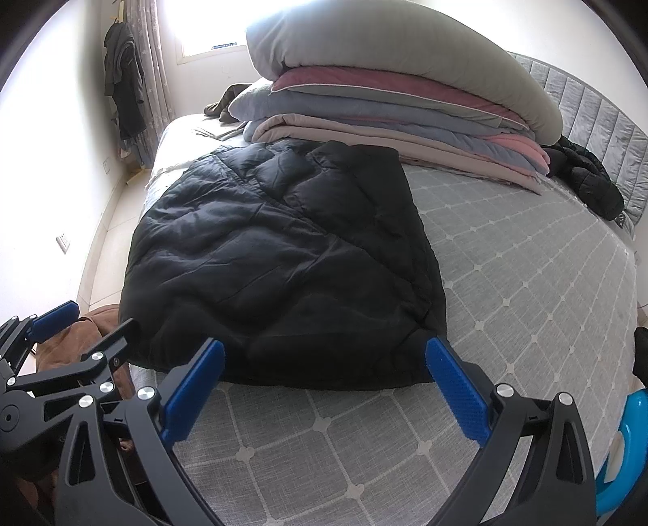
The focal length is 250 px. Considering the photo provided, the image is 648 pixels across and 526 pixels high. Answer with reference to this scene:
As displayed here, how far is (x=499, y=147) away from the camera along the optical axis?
1.764 feet

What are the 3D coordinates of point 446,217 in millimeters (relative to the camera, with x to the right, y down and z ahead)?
(230, -102, 421)

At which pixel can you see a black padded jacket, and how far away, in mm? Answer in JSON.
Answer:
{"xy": [284, 263], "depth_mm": 179}

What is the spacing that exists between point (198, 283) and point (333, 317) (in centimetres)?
10.3

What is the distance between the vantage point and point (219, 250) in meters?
0.186

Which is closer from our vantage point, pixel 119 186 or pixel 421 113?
pixel 421 113

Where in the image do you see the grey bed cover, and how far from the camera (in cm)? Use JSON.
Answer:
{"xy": [506, 283], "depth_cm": 31.4}

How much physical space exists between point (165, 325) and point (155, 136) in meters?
2.199

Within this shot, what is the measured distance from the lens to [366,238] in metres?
0.213

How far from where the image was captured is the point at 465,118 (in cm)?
52.5

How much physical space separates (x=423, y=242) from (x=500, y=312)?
0.177 metres

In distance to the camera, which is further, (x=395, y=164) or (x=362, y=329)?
(x=395, y=164)

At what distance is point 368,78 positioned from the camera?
1.556 feet

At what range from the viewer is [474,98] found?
18.70 inches

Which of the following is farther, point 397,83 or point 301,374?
point 397,83

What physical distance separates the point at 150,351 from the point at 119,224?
1.549 meters

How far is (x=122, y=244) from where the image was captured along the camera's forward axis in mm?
1012

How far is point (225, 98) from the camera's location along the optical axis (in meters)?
0.837

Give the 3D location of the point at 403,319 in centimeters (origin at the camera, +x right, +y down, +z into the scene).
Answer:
(6.2, 3.8, 18.6)
